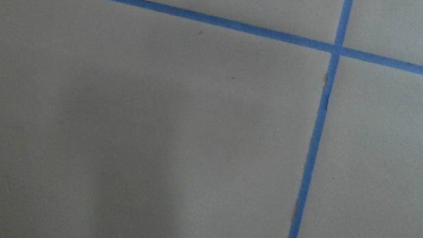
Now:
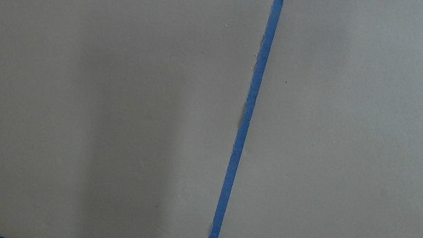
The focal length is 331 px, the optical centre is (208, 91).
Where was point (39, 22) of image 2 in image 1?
[105, 130]
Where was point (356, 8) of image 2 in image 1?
[390, 112]
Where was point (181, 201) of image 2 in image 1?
out of view
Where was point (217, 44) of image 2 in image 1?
[271, 146]
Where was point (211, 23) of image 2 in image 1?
[264, 127]
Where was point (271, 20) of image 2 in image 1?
[317, 124]
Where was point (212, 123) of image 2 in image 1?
[268, 219]
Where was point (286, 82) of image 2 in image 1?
[333, 179]
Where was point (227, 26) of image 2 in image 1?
[279, 129]
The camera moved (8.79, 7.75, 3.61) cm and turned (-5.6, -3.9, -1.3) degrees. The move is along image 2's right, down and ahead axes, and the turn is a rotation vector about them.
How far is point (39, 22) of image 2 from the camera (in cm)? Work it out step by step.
Match in image 1: (105, 130)
Lens distortion: small
Corrected for the turn = (105, 130) rotated by (5.6, 3.9, 1.3) degrees = (129, 95)
Parallax in x = 129 - 39 = 90 px
Pixels from centre = 129 - 208 = -79 px
Depth = (focal length · move right - pixels from centre · move ahead) / parallax = (331 · 8.79 - (-79) · 3.61) / 90 = (2909.49 - (-285.19)) / 90 = 3194.68 / 90 = 35.5 cm
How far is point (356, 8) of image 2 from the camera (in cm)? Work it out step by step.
Match in image 1: (390, 112)
Lens distortion: small
Corrected for the turn = (390, 112) rotated by (5.6, 3.9, 1.3) degrees = (420, 84)
Parallax in y = 84 - 8 = 76 px
Pixels from centre = 84 - 91 = -7 px
Depth = (focal length · move down - pixels from centre · move ahead) / parallax = (331 · 7.75 - (-7) · 3.61) / 76 = (2565.25 - (-25.27)) / 76 = 2590.52 / 76 = 34.1 cm
